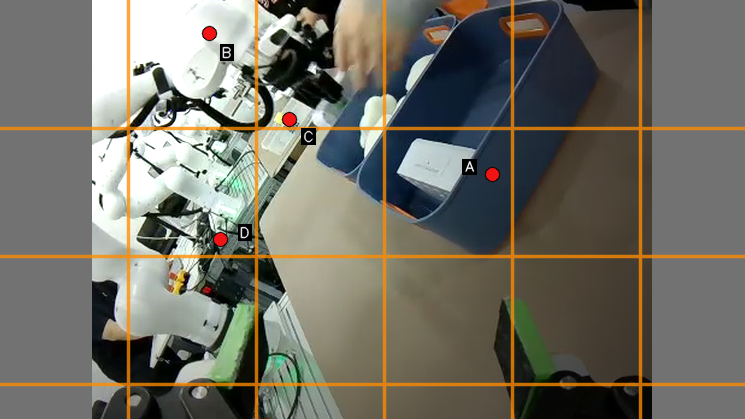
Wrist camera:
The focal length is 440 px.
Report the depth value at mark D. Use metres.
1.987 m.
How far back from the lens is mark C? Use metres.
About 1.984 m.
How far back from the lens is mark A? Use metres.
It's 0.380 m away.
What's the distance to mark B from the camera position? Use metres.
Approximately 0.642 m.
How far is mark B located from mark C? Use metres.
1.353 m
